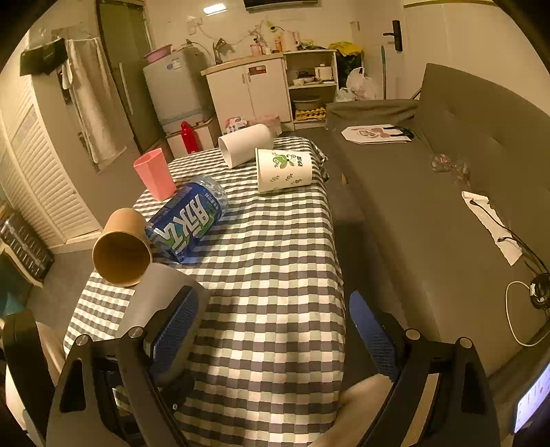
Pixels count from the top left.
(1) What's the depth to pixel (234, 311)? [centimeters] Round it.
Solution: Depth: 20 centimeters.
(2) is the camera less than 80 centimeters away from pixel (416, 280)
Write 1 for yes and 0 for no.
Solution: 1
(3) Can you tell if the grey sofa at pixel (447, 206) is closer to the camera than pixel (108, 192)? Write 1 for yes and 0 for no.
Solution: 1
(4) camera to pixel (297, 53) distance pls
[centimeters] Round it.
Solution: Approximately 148 centimeters.
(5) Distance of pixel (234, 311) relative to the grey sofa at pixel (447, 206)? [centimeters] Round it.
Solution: ~68 centimeters
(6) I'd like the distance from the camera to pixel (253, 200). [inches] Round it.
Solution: I'd estimate 13 inches.
